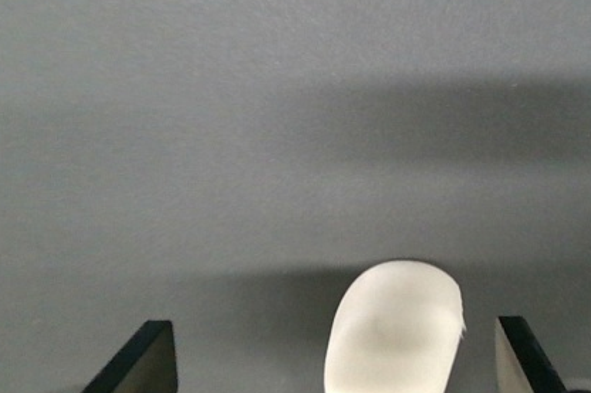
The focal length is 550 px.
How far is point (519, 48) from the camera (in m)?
0.186
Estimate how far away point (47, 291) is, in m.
0.222
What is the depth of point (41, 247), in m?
0.217
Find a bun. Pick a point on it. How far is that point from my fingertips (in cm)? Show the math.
Where the fingertips would meet: at (337, 354), depth ≈ 16.4 cm
Bun: at (395, 356), depth ≈ 18.4 cm
Ahead = object depth - fingertip depth = 18.4 - 16.4 = 2.0 cm
Right of the fingertips ≈ 1.8 cm
Down from the fingertips ≈ 0.8 cm
Total distance = √(ahead² + right² + down²) = √(2.0² + 1.8² + 0.8²) = 2.8 cm
